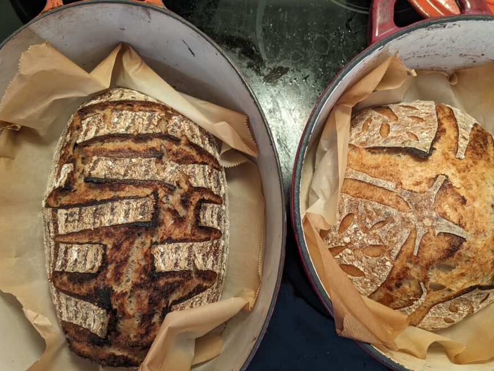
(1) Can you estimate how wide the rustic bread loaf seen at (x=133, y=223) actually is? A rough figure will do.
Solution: Maybe 155 mm.
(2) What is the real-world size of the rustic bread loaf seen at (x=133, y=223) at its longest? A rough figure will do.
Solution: Probably 227 mm.
